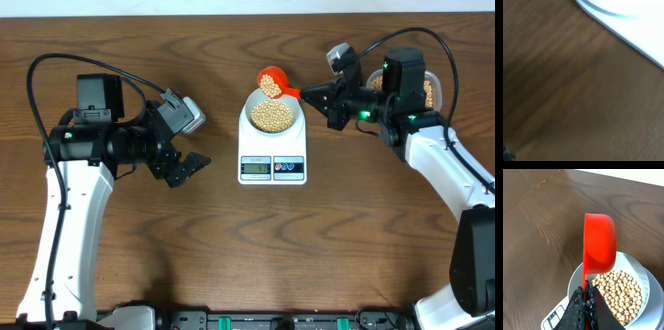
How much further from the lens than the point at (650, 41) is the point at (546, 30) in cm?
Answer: approx. 4.8 centimetres
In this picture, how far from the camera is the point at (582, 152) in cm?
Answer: approx. 30.6 centimetres
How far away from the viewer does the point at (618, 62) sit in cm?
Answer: approx. 31.7 centimetres
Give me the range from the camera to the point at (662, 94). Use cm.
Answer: approx. 30.2 centimetres
